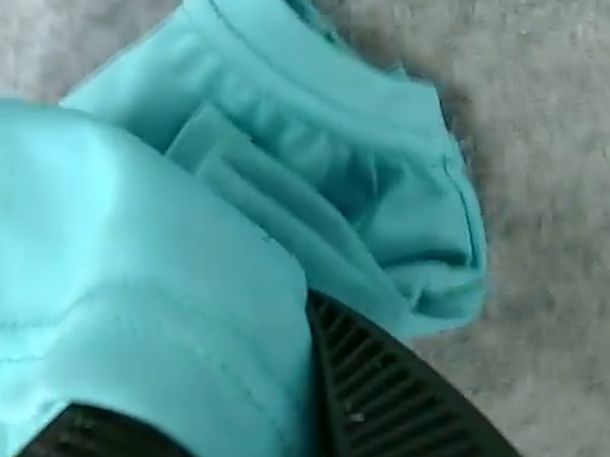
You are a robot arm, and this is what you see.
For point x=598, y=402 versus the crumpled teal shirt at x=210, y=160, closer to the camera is the crumpled teal shirt at x=210, y=160.
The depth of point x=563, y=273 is 208 millimeters.
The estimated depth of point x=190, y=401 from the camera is 99 millimeters.
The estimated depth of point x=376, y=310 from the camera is 165 millimeters.
